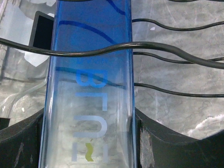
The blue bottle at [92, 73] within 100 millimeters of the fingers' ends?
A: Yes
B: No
A
